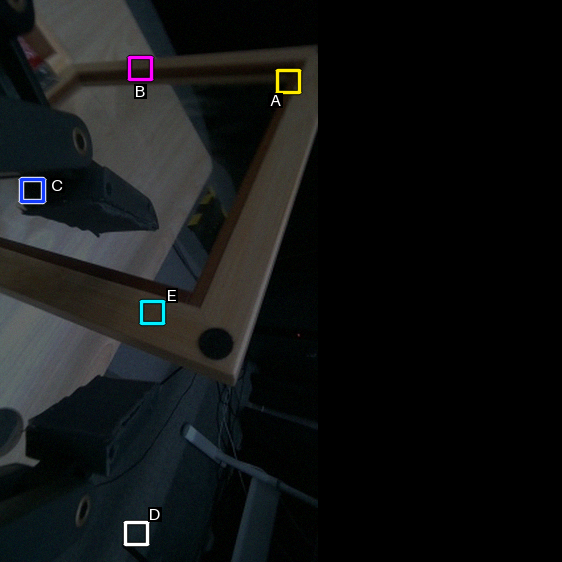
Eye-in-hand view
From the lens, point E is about 10.0 cm away.
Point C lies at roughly 7.3 cm from the camera.
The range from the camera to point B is 23.3 cm.
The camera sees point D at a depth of 126.9 cm.
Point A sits 17.6 cm from the camera.
